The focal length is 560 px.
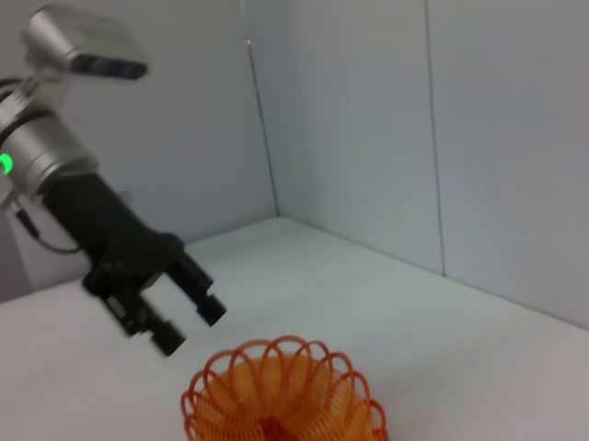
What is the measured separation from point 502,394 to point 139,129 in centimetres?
62.6

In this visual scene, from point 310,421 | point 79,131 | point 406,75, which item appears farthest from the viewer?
point 79,131

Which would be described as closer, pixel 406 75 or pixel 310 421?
pixel 310 421

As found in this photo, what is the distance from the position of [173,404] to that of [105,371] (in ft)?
0.37

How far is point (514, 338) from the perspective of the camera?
0.50 metres

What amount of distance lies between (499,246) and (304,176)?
1.229 ft

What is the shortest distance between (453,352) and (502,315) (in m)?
0.08

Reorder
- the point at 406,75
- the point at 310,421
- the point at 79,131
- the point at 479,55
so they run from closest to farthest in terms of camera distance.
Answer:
the point at 310,421 < the point at 479,55 < the point at 406,75 < the point at 79,131

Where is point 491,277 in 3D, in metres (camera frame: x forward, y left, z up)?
(0.571, -0.196, -0.057)

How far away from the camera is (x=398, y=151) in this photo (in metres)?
0.64

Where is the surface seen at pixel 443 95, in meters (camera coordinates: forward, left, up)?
(0.556, -0.142, 0.127)

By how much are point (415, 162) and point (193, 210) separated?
411 millimetres

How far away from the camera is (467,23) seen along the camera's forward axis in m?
0.51

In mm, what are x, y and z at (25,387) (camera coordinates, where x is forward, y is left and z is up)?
(552, 269, -162)

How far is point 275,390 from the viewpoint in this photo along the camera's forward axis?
453 mm

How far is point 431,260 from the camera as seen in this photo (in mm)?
649

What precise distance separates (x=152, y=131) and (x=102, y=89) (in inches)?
3.54

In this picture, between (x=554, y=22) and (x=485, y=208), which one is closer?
(x=554, y=22)

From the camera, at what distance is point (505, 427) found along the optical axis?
0.39 m

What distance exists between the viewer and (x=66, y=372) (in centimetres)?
56.7

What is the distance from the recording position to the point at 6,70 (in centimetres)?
73.5

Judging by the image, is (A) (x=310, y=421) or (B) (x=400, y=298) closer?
(A) (x=310, y=421)

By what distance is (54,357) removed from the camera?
602 millimetres
